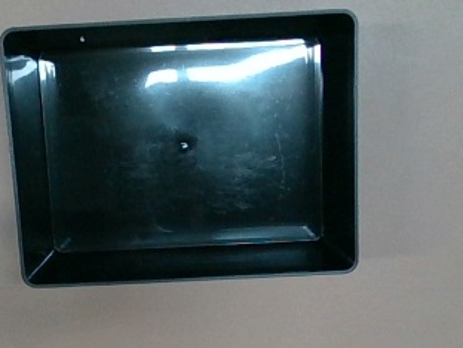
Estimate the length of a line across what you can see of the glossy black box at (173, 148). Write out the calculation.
True size ~ 32.6 cm
Endpoints: (12, 157), (354, 140)
Size in the image = sqrt((354 - 12)**2 + (157 - 140)**2) = 342 px
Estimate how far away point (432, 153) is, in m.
0.624
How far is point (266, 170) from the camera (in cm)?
63.0
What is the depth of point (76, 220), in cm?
64.4
